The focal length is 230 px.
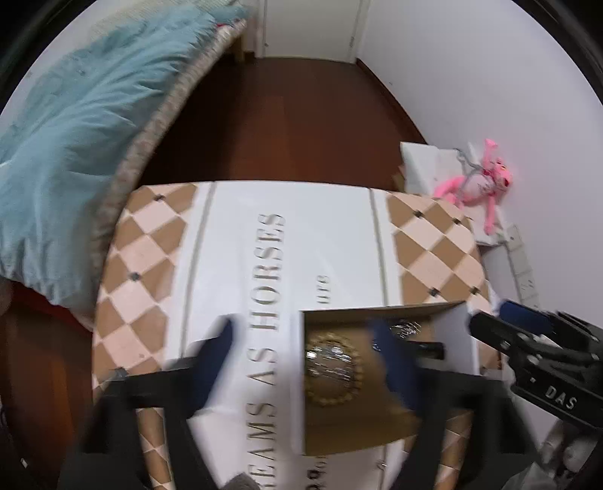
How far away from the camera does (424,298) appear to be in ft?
0.865

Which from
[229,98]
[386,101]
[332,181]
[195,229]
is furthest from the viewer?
[386,101]

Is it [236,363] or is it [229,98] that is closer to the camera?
[236,363]

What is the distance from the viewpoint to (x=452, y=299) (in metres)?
0.266

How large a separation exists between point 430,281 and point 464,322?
0.092 meters

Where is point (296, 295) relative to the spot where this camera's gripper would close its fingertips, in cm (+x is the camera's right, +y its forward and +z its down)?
(-0.7, 12.1, 0.9)

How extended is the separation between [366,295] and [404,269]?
66 millimetres

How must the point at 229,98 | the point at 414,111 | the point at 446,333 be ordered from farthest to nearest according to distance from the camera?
1. the point at 229,98
2. the point at 414,111
3. the point at 446,333

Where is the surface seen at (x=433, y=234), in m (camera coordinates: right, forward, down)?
(0.196, 0.306, -0.033)

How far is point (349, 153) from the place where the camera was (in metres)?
1.019

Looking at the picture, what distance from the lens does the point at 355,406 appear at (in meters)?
0.205

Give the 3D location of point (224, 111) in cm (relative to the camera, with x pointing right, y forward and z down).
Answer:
(-45.0, 108.6, -82.8)

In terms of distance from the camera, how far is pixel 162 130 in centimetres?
41.7

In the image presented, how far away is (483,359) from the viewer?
0.232 meters

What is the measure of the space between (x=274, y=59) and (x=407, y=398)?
2.344 m

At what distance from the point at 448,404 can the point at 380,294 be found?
8.34 inches

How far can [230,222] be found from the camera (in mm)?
279

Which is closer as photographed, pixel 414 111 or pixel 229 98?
pixel 414 111

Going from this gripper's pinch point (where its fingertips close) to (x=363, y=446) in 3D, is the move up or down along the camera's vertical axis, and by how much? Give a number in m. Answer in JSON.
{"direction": "down", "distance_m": 0.116}

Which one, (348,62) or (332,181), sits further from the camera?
(348,62)

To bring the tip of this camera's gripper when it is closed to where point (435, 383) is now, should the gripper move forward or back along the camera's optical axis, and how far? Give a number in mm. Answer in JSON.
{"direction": "back", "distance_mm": 66}

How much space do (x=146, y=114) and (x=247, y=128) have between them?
77.6 centimetres

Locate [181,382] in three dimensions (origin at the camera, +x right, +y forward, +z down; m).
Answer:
(-0.045, 0.068, 0.047)

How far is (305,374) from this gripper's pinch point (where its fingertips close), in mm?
120

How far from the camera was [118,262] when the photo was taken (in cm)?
23.8

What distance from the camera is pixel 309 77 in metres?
1.369

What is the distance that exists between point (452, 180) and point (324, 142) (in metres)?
0.626
